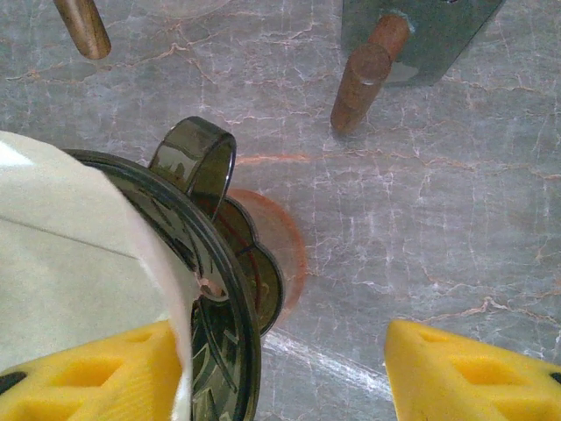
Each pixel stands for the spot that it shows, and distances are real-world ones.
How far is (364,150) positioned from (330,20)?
3.82 inches

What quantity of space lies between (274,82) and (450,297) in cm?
19.4

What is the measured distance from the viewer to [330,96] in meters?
0.243

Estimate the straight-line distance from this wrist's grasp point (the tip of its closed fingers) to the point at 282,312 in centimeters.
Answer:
15.8

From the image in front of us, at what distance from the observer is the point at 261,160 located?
0.250 m

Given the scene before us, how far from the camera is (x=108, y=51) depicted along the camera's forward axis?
0.778 ft

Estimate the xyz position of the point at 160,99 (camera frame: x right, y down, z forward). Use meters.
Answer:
(-0.095, -0.083, 0.263)

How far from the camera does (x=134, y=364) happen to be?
6.7cm

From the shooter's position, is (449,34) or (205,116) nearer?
(449,34)

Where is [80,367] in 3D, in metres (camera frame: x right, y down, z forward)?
(-0.042, 0.033, 0.070)

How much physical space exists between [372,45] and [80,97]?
23.9cm

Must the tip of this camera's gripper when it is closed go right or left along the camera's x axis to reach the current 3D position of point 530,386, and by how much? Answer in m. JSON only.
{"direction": "right", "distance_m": 0.043}

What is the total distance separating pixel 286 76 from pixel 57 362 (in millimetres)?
225

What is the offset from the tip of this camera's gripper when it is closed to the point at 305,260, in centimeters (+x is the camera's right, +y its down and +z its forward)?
(1.5, 0.3, 15.1)

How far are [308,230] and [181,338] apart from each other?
0.542ft

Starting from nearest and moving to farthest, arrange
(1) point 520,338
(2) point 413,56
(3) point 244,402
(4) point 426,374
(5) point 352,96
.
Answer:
(4) point 426,374 < (3) point 244,402 < (5) point 352,96 < (2) point 413,56 < (1) point 520,338

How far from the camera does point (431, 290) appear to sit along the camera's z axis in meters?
0.231

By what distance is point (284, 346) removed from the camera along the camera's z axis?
9.67 inches

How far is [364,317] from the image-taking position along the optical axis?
0.237 metres

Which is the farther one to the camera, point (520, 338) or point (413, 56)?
point (520, 338)

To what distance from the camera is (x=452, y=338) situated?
7.8 centimetres

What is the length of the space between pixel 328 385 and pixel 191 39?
0.275 metres

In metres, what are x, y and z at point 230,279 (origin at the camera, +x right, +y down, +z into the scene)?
(-0.013, 0.018, 0.085)

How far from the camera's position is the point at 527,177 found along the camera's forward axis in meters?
0.223

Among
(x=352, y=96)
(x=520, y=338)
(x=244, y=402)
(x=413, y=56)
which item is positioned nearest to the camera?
(x=244, y=402)

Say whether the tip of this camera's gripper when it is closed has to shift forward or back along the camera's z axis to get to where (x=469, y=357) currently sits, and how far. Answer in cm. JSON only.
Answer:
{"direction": "back", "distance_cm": 2.4}
